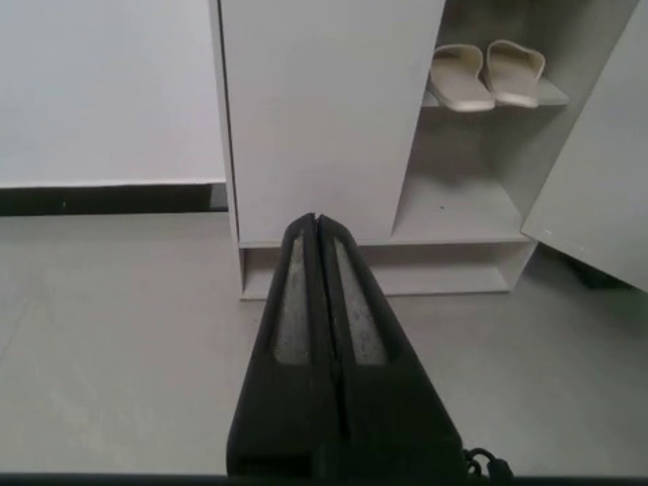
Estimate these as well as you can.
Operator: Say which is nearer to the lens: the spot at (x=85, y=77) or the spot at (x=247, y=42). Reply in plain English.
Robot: The spot at (x=247, y=42) is nearer.
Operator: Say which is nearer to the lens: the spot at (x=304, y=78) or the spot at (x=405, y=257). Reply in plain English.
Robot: The spot at (x=304, y=78) is nearer.
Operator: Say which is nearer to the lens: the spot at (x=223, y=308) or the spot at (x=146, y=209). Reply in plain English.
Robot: The spot at (x=223, y=308) is nearer.
